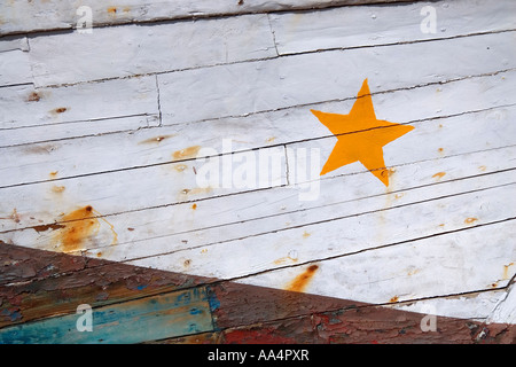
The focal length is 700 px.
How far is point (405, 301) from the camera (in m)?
2.32
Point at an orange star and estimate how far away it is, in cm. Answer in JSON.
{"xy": [360, 135], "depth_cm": 218.1}
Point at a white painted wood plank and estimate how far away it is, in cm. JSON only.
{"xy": [149, 49], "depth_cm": 203.4}
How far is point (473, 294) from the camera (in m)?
2.35
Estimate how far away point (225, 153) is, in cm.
213.2
